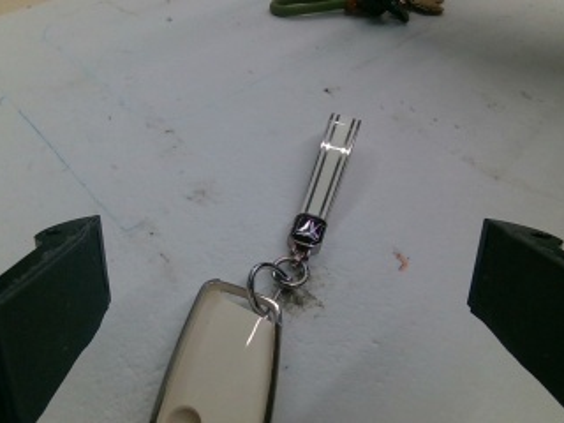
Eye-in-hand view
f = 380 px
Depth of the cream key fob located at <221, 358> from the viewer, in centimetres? Looks like 13.9 centimetres.
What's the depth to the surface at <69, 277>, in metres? Maybe 0.072 metres.
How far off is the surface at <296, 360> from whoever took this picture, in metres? Maybe 0.156 metres.
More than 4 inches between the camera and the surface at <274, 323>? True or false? true
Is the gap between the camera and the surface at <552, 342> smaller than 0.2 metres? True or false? true
